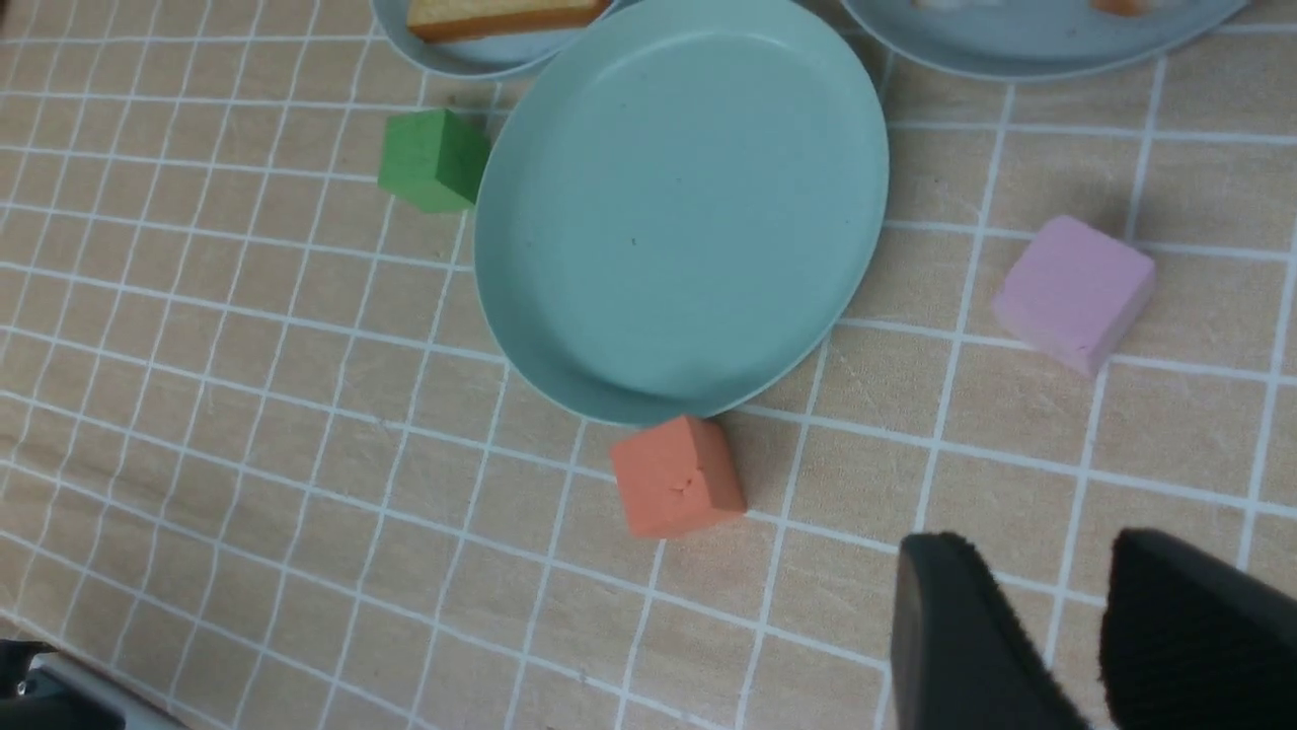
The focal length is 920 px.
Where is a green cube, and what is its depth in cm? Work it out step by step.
Location: (434, 145)
Edges: (425, 212), (442, 109)
Size in pixels = sqrt((442 - 425)**2 + (212 - 109)**2) = 104 px
Real size ~ 5.2 cm
Depth = focal length * real size / size in pixels = 920 * 5.2 / 104 = 46.0 cm
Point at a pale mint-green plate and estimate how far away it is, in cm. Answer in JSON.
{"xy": [682, 201], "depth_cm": 39.9}
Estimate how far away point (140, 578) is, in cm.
50.6
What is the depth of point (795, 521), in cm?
34.9
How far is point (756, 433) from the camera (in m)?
0.363
